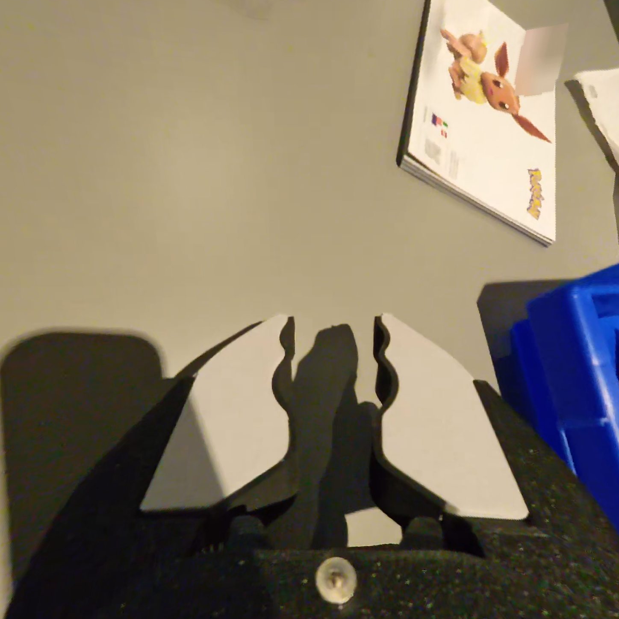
distance from camera to the white instruction booklet at 493,145? Report lengths in m.
=> 0.24
For this photo, is the spot at 484,209 or the blue bin at 582,443 closer to the camera?
=> blue bin at 582,443
How far is the grey table at 147,154 from where the picture was taken? Report lengths in m.
=> 0.16
Can you tell me whether the spot at 488,193 or the spot at 491,43 is closer to the camera?
=> spot at 488,193
What's the depth to the spot at 25,226? Report lengths in m.
=> 0.14
